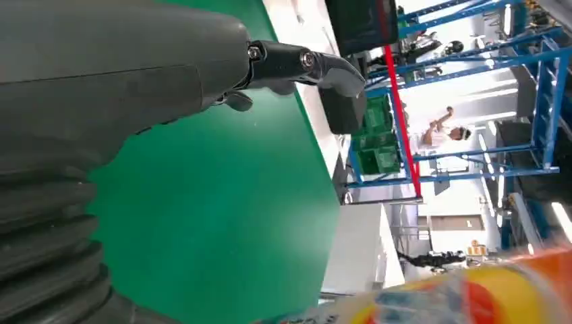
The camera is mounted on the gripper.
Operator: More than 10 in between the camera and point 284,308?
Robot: Yes
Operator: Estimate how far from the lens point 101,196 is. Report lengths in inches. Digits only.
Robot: 11.2
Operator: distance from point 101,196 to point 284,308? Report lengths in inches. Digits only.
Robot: 16.0
